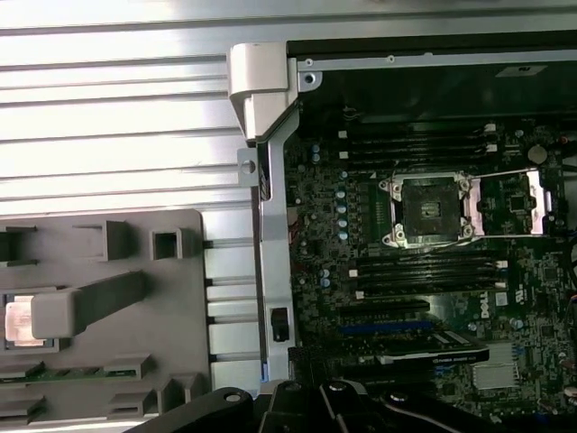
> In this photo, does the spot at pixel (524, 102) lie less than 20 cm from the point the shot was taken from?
No
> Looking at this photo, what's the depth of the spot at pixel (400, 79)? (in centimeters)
About 24.1 cm
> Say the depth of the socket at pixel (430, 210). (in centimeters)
About 36.0 cm
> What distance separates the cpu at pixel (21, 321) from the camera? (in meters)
About 0.350 m
